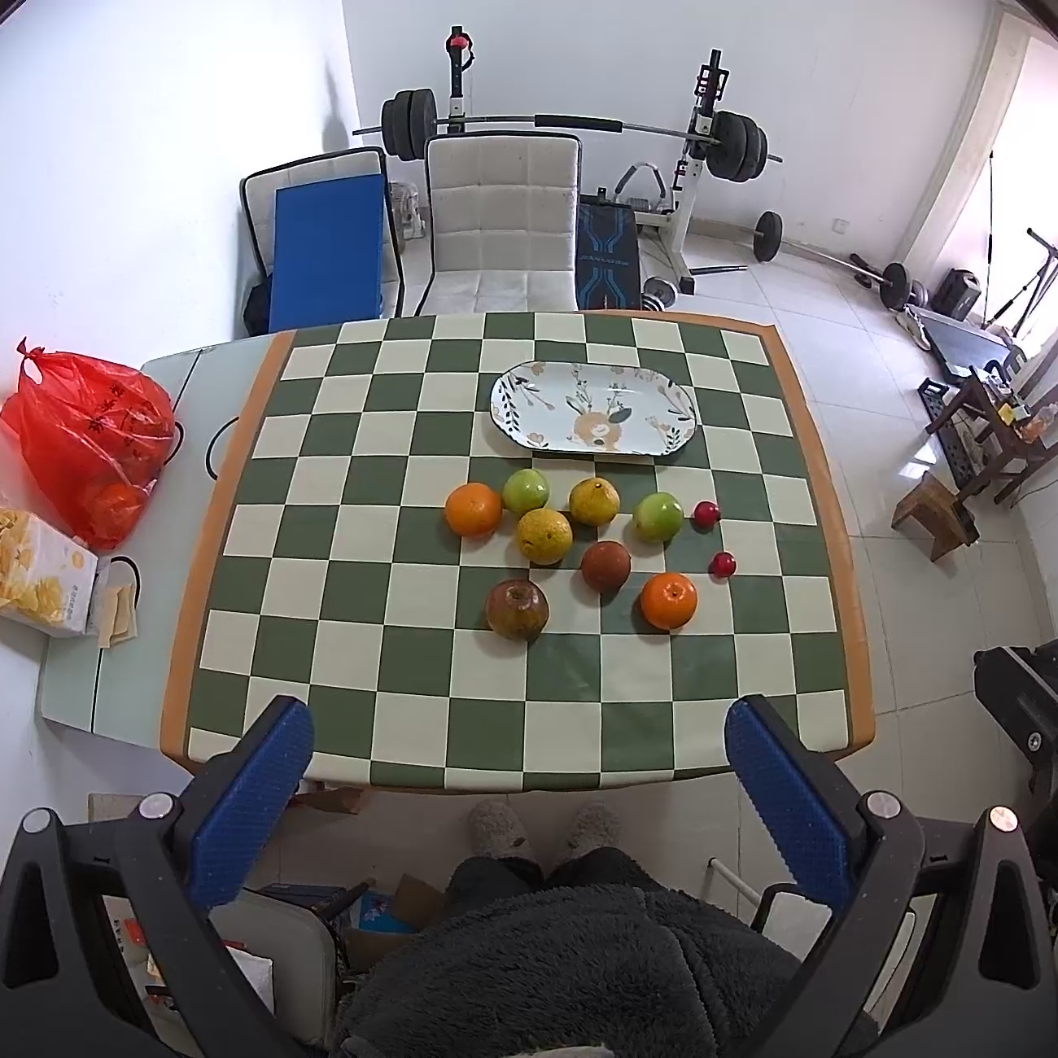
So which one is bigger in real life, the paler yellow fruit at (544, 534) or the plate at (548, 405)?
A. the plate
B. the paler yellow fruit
A.

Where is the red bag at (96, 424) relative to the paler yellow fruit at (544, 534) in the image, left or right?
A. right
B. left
B.

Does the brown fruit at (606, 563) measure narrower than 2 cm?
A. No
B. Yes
A.

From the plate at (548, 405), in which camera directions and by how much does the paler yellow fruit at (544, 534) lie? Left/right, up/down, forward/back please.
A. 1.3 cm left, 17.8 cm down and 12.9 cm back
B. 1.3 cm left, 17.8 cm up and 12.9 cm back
A.

